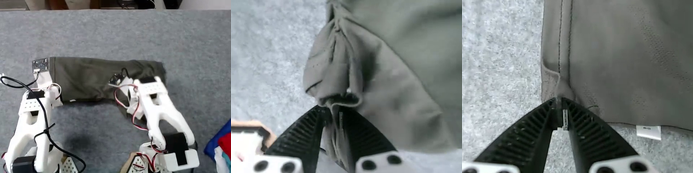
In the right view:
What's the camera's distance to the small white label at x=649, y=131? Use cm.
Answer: 15 cm
